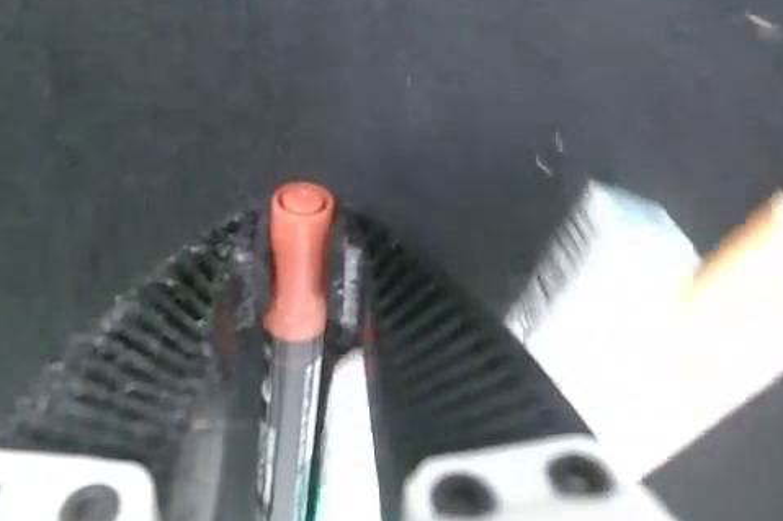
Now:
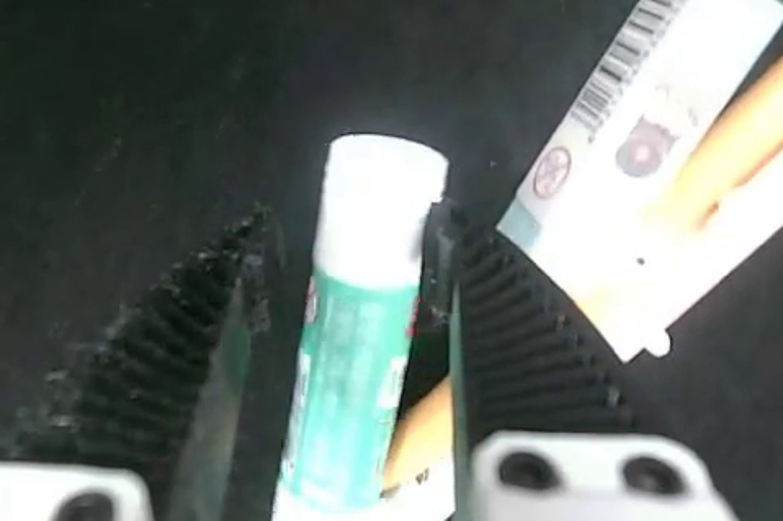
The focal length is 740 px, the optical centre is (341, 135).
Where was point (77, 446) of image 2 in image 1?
on the gripper
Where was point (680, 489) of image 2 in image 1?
on the gripper
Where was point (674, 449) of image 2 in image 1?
on the gripper
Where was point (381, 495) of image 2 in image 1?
out of view
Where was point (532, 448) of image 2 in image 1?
on the gripper
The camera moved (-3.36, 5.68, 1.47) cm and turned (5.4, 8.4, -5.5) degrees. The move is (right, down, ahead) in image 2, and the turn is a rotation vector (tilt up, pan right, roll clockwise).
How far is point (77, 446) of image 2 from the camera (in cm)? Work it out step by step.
In image 1: it moves with the camera, so can't triangulate
Depth ≈ 8.3 cm
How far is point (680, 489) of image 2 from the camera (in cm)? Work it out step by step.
In image 1: it moves with the camera, so can't triangulate
Depth ≈ 7.5 cm
